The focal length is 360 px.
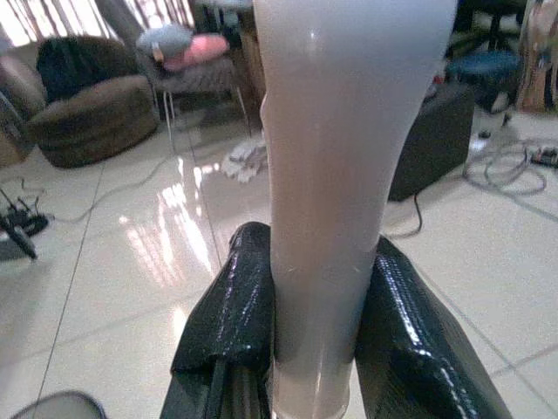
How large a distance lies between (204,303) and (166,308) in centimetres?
100.6

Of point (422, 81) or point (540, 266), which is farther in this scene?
point (540, 266)

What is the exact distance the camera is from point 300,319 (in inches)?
2.73

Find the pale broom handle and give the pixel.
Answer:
(336, 174)

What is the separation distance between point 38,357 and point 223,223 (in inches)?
24.93

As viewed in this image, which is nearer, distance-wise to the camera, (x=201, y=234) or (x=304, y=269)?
(x=304, y=269)

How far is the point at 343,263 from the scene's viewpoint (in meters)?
0.06

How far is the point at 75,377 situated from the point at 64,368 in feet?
0.17

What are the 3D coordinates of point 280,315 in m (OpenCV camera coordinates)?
(-0.001, 0.021, 0.071)

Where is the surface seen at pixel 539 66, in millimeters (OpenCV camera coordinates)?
(934, -526, 1305)

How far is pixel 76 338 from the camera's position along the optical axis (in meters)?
0.97

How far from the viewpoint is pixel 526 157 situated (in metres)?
1.19

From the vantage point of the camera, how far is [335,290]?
0.07 m

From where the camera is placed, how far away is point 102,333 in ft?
3.15

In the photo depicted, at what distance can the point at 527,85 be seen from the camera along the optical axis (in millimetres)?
1364

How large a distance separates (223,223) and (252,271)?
1.19 meters

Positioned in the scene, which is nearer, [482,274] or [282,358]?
[282,358]

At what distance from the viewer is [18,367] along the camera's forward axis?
3.048 ft
